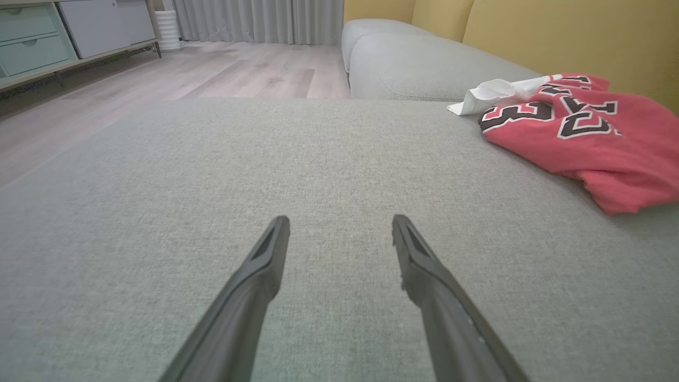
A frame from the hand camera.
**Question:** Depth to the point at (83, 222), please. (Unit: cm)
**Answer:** 18.0 cm

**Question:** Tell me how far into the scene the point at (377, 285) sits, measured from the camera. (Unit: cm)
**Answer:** 15.2 cm

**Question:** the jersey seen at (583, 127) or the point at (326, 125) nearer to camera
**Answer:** The jersey seen at (583, 127)

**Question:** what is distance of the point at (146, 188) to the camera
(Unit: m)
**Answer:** 0.208 m

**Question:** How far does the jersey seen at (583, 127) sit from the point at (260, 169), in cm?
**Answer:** 27.9 cm

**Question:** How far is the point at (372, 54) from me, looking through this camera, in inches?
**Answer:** 38.0 in

